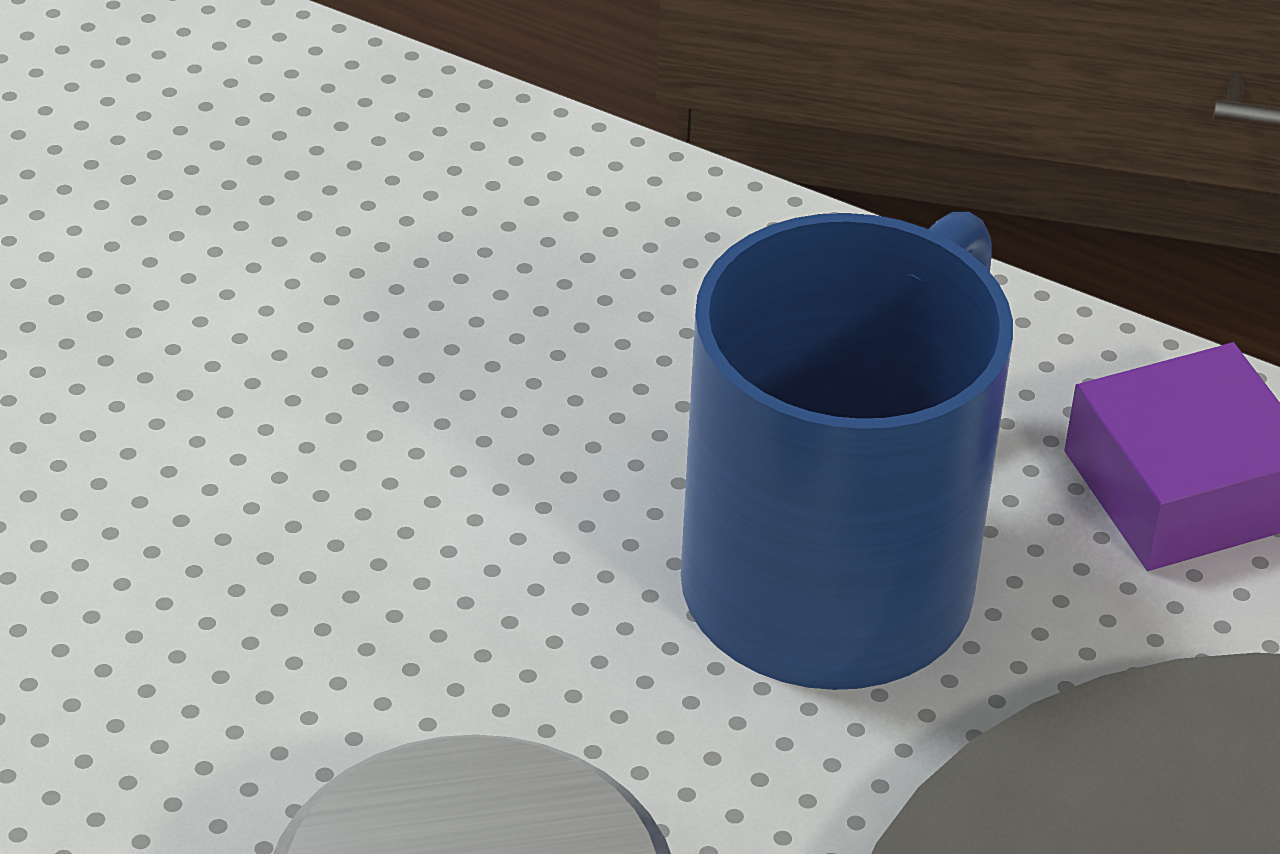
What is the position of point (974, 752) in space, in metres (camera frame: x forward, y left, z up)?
(0.720, -0.074, -0.072)

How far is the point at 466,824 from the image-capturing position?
2.220 feet

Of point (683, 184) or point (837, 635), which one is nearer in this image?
point (837, 635)

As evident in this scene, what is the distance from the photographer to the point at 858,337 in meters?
0.765

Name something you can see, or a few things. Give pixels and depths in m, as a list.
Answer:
- mug (833, 499): 0.709 m

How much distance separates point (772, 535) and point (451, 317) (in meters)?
0.149

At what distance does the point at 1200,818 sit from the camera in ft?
2.361

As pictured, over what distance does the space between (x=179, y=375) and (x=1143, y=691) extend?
25.4cm

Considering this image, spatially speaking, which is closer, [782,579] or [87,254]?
[782,579]

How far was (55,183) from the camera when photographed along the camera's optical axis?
871mm

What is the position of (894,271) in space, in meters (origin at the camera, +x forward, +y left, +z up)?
(0.748, -0.058, 0.036)

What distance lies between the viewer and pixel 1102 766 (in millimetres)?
723

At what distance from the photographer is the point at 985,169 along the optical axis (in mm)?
2043

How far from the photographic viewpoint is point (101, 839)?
715 millimetres

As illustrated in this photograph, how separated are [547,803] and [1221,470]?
19.4cm

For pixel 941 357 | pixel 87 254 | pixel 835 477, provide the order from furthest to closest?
pixel 87 254, pixel 941 357, pixel 835 477

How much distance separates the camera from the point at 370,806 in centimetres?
67.9

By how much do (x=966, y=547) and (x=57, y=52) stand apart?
0.319 meters
